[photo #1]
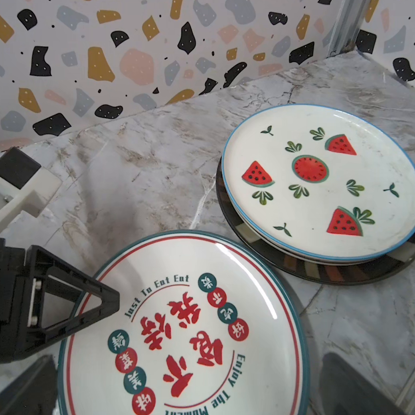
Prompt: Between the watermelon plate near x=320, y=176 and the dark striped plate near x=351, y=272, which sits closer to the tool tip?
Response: The dark striped plate.

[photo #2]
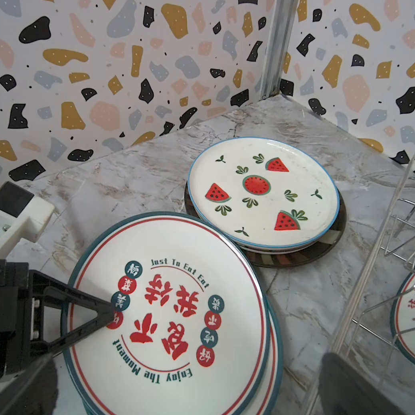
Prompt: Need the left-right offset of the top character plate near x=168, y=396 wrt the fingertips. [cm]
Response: Left: 1.6 cm.

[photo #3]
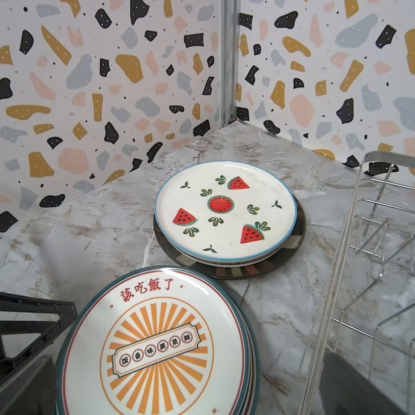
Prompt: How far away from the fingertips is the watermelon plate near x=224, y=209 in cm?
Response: 32.0 cm.

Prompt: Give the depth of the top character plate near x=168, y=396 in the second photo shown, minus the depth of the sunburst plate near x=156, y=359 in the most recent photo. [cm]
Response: -3.6 cm.

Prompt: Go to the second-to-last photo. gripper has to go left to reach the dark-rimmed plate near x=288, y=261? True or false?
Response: False.

